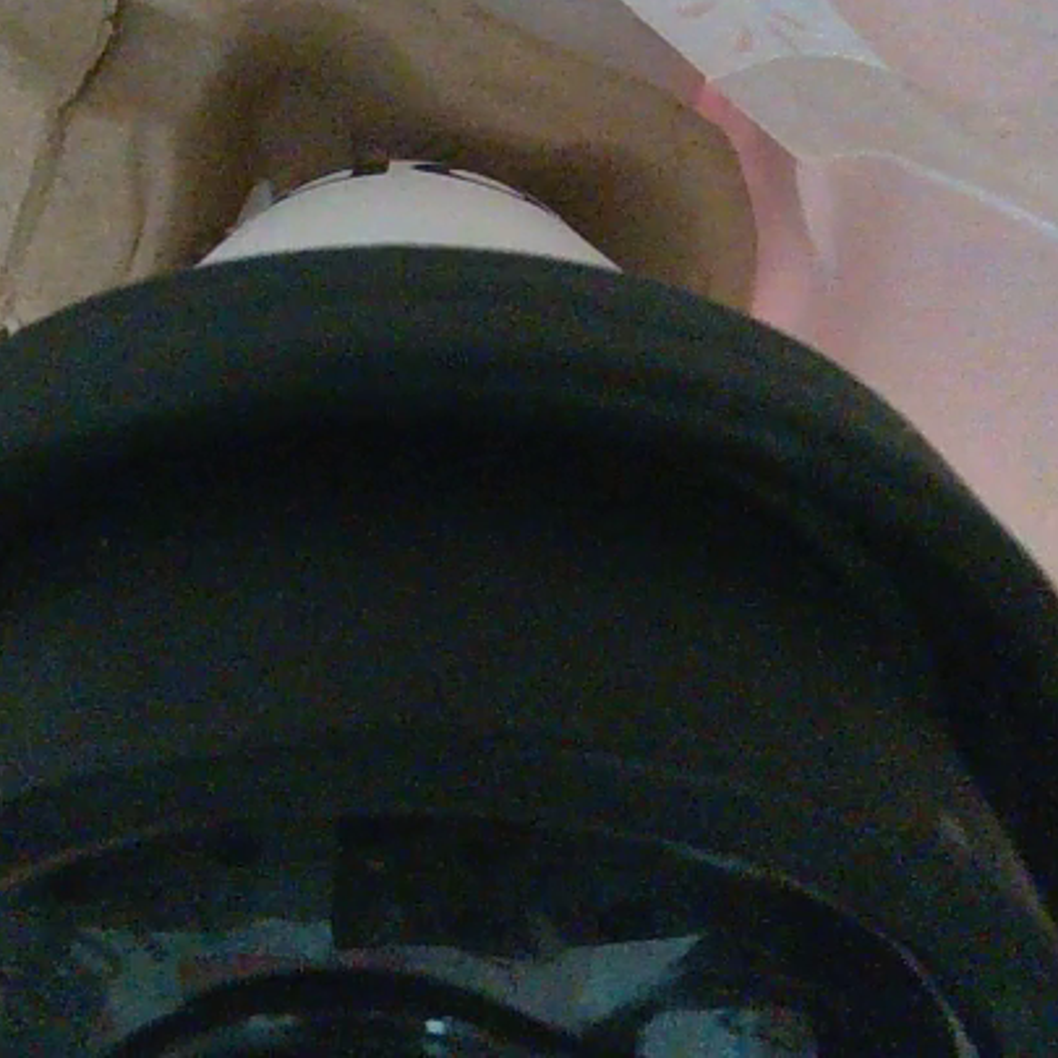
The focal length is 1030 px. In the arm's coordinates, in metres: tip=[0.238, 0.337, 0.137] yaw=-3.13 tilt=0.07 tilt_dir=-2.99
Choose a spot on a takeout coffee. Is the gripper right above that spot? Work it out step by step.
Takeout coffee: at (395, 589)
Going straight down, the gripper lands at: (356, 328)
Gap right in the image ≈ -0.003 m
Gap up in the image ≈ 0.043 m (measured parallel to the ground, though from here the point appears below the landing spot)
Image right, in the arm's axes = (cos(yaw), sin(yaw)) = (cos(-3.13), sin(-3.13)) = (-1.000, -0.012)
Image up, in the arm's axes = (-sin(yaw), cos(yaw)) = (0.012, -1.000)
Move = gap right · image right + gap up · image up = -0.003 · (-1.000, -0.012) + 0.043 · (0.012, -1.000) = (0.004, -0.043) m
New position = tip + move = (0.238, 0.337) + (0.004, -0.043) = (0.242, 0.294) m
Length of the move = √(0.004² + (-0.043)²) = 0.043 m
Lined up (within 0.02 m)? 0.043 ≥ 0.02, so no
